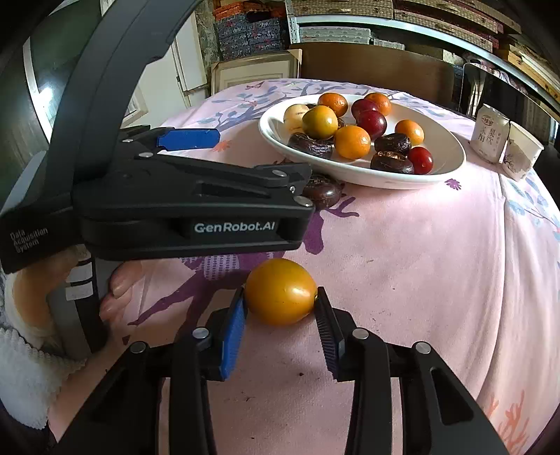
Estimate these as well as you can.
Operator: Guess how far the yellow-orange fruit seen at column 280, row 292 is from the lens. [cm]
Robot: 10.2 centimeters.
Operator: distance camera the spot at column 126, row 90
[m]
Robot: 0.041 meters.
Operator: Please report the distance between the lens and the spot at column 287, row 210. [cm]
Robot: 7.1 centimeters.
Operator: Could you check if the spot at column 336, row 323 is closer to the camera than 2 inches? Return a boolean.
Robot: False
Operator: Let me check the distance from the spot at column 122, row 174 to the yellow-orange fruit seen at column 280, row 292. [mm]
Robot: 85 millimeters.
